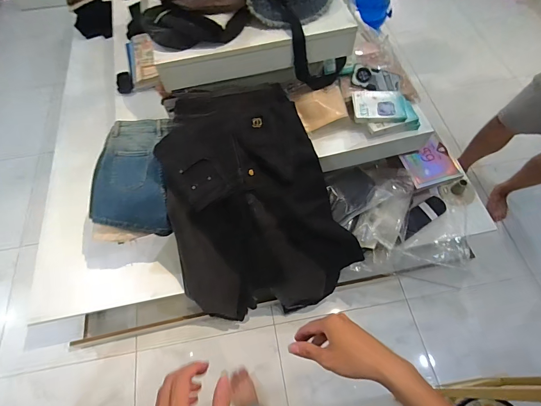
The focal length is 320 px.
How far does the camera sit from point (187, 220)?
1.00m

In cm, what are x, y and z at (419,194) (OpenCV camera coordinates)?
(62.2, -3.5, 134.2)

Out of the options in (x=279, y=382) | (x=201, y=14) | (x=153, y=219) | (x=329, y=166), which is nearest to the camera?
(x=201, y=14)

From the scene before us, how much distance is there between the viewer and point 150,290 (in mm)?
1210

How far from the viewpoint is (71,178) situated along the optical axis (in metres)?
1.38

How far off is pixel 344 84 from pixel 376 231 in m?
0.55

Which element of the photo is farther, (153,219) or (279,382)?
(279,382)

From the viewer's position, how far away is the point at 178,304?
1442mm

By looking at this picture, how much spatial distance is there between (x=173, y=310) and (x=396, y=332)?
3.221 feet

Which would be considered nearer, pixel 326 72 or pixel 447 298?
pixel 326 72

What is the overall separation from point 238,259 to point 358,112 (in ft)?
2.11

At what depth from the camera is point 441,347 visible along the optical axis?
1407 millimetres

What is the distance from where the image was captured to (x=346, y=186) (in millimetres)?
1183

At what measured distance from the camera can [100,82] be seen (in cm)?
181.8

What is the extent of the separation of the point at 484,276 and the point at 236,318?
3.578 feet

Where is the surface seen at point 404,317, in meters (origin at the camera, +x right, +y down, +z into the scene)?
(0.583, 0.499, 1.405)

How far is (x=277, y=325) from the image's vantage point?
4.558 ft

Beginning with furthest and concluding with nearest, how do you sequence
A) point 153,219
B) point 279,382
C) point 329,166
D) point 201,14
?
1. point 279,382
2. point 329,166
3. point 153,219
4. point 201,14

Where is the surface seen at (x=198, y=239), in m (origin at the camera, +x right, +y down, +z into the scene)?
(-0.234, 0.118, 1.044)

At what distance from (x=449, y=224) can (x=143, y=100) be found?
1275mm

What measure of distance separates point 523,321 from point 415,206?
26.22 inches

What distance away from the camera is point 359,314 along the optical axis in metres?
1.45

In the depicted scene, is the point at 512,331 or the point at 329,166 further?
the point at 512,331
